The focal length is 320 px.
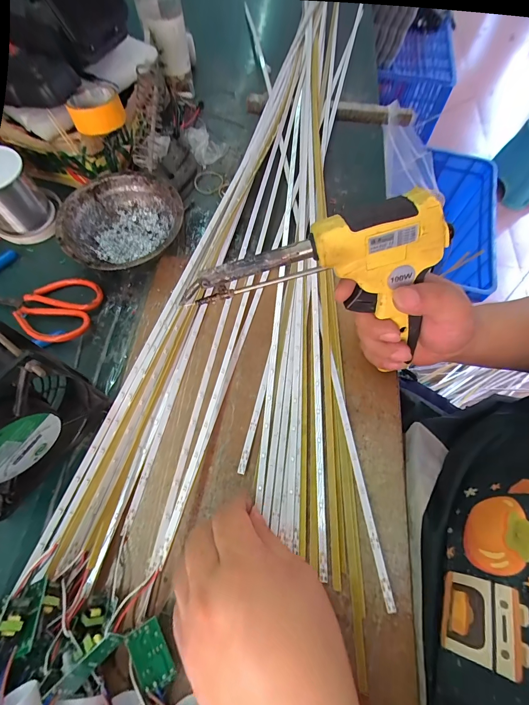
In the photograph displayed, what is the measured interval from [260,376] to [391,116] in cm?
45.1

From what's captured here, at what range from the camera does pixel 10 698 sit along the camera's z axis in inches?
7.04

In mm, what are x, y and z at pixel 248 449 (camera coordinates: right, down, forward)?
(-14, 83, 276)

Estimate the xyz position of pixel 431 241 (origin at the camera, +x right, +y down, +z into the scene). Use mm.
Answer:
(113, -75, 218)

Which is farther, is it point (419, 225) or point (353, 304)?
point (353, 304)

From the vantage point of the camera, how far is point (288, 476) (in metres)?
0.27

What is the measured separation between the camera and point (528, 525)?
20.2cm

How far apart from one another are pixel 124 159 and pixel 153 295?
19.0 cm

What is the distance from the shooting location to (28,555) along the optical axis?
0.815 ft

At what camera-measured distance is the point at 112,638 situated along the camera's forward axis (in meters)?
0.19

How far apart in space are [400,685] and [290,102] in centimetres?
63.5

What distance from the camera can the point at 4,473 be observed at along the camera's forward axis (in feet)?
0.73

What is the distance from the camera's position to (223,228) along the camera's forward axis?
34.8cm

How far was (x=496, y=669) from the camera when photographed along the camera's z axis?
17.9cm

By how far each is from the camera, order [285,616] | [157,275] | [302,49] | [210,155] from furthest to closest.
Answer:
1. [302,49]
2. [210,155]
3. [157,275]
4. [285,616]

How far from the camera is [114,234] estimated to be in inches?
14.50

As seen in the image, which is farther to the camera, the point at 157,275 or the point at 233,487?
the point at 157,275

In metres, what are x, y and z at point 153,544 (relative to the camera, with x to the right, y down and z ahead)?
(-0.087, 0.150, 0.251)

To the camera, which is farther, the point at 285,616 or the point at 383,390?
the point at 383,390

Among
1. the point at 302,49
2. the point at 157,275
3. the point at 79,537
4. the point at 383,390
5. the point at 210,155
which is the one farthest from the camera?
the point at 302,49

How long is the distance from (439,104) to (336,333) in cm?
179.9

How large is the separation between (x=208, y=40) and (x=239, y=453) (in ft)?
2.41

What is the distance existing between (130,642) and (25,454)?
0.477ft
